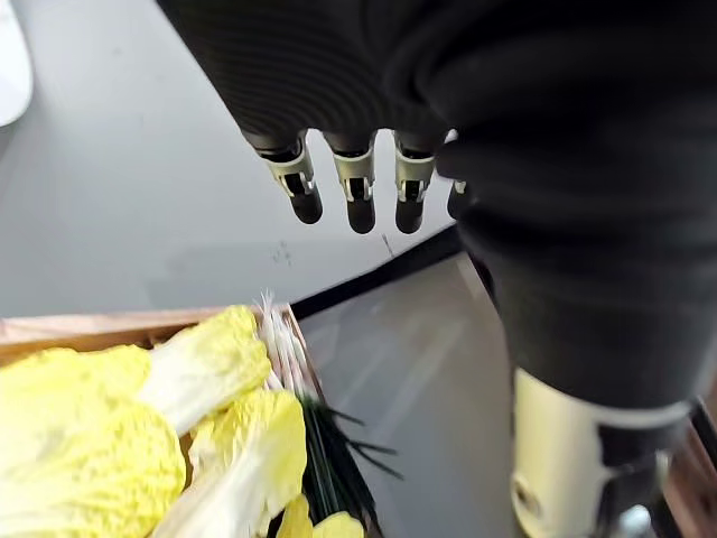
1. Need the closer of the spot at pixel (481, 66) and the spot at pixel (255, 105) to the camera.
The spot at pixel (481, 66).
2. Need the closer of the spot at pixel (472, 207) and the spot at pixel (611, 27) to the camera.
The spot at pixel (611, 27).
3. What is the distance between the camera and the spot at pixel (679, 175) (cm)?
Roughly 4.6 centimeters.
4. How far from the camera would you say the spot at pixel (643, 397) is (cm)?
Roughly 6.0 centimeters.
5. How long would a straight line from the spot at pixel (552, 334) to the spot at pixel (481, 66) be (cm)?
Roughly 4.7 centimeters.
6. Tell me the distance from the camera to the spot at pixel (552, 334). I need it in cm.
Roughly 6.3 centimeters.
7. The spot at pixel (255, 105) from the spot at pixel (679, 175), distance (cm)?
Roughly 8.1 centimeters.
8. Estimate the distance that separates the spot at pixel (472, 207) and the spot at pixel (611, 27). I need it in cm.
Roughly 3.1 centimeters.
